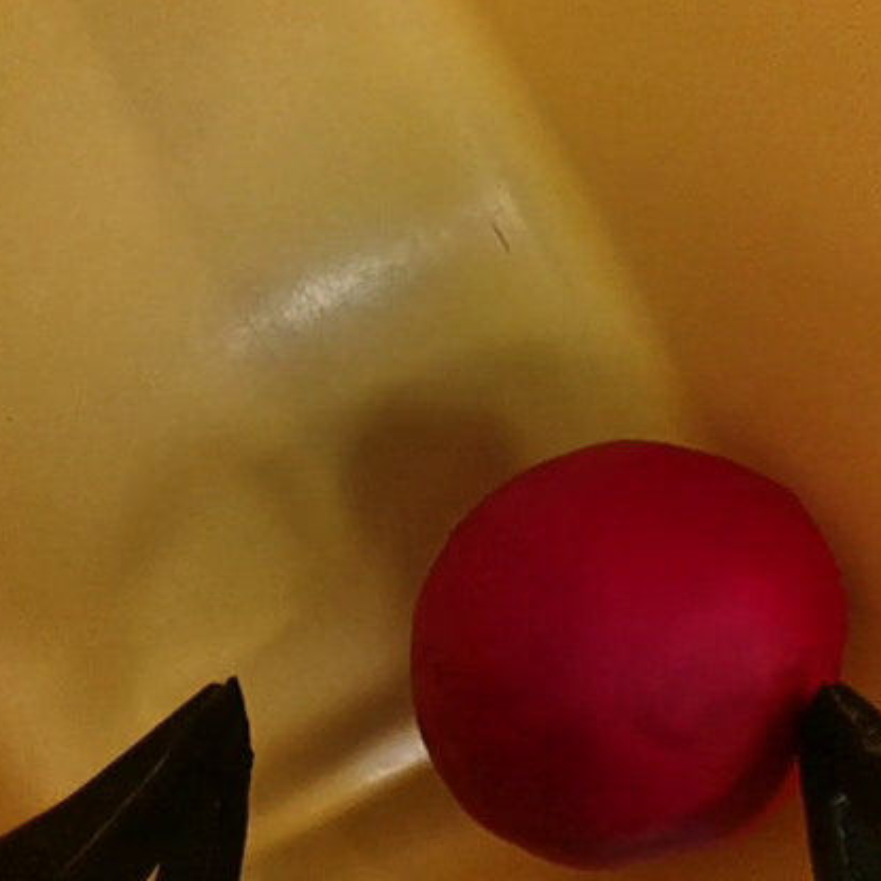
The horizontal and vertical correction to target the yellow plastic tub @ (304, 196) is 4.9 centimetres left and 5.5 centimetres up.
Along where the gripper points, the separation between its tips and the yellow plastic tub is 9.2 centimetres.
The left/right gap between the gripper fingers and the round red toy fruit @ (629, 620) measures 1.4 centimetres right.
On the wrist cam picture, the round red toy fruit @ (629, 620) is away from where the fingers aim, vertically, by 1.7 centimetres up.
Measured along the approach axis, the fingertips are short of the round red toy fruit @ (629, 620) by 0.6 centimetres.
